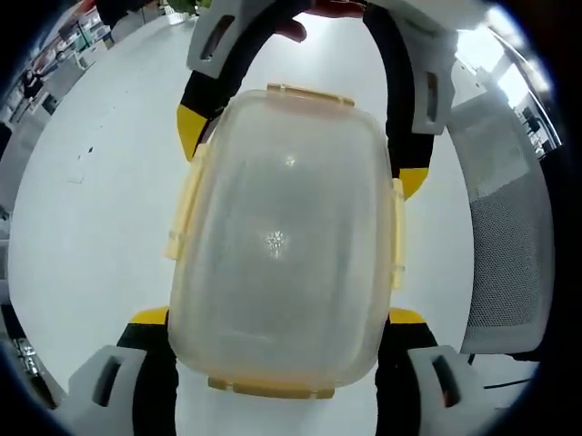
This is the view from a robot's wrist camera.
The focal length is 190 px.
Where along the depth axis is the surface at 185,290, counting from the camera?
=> It's 8.0 cm away.
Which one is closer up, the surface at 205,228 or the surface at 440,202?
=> The surface at 205,228, by the look of it.
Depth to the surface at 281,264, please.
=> I'd say 9.1 cm.
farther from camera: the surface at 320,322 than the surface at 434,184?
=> no
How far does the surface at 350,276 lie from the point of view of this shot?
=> Roughly 9.0 cm.
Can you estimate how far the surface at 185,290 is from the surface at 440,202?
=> Somewhere around 27.5 cm.
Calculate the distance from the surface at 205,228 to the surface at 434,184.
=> I get 25.9 cm.
